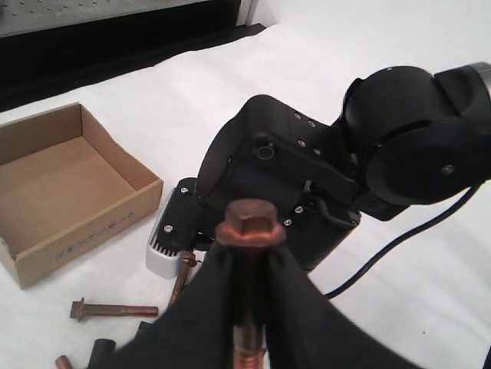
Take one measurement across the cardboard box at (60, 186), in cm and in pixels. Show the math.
True size ≈ 16.5 cm
Opposite edges: (20, 119), (97, 246)
Size in the image = sqrt((97 - 20)^2 + (246 - 119)^2) = 149 px
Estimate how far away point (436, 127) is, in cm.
17.7
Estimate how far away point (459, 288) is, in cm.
45.0
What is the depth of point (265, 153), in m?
0.191
